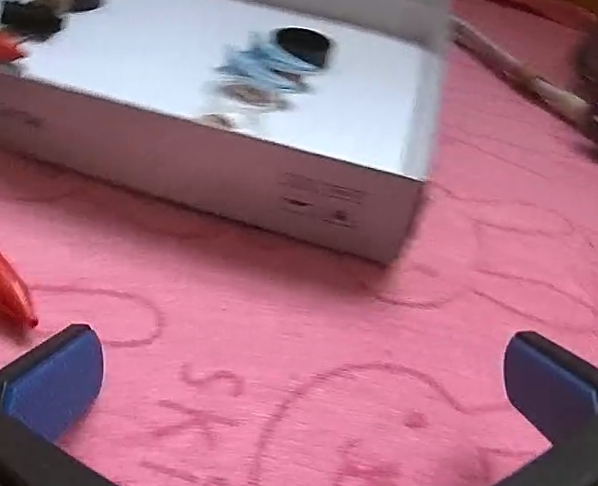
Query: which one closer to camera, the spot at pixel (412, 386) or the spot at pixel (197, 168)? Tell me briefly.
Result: The spot at pixel (412, 386) sits closer.
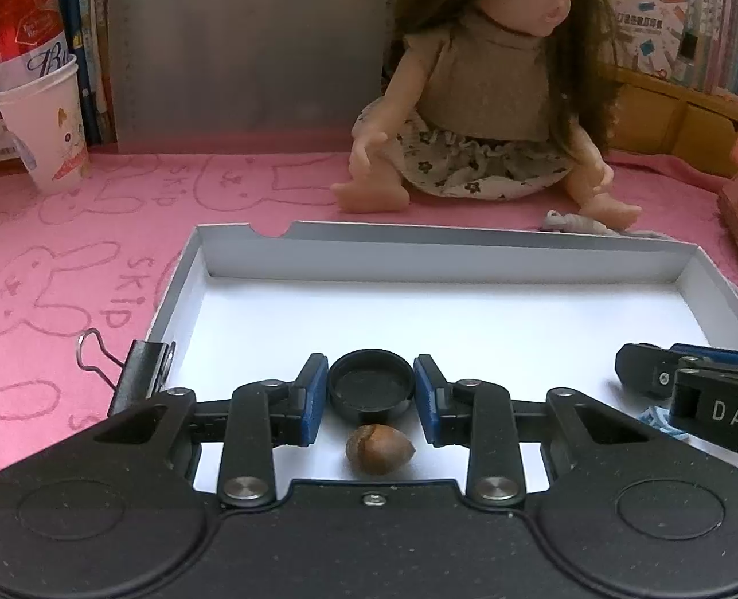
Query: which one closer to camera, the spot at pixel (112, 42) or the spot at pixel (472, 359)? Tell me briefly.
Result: The spot at pixel (472, 359) sits closer.
